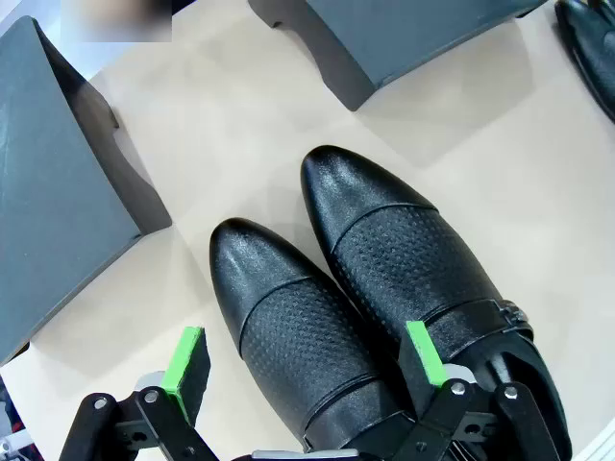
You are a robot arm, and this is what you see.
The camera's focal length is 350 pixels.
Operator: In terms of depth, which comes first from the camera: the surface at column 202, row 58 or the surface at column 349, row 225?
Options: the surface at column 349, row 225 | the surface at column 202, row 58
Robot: the surface at column 349, row 225
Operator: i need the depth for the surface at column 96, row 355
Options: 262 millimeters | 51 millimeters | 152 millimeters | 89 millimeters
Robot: 262 millimeters
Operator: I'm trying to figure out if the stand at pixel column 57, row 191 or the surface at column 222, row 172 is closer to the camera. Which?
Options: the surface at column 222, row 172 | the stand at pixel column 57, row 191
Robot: the stand at pixel column 57, row 191
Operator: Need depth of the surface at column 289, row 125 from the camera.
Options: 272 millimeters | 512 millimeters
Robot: 272 millimeters
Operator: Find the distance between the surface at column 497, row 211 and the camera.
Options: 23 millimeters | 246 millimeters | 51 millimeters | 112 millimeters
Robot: 246 millimeters
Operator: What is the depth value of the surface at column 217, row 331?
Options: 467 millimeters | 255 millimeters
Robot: 255 millimeters
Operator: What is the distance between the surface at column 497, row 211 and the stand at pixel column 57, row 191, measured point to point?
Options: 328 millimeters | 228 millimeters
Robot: 328 millimeters
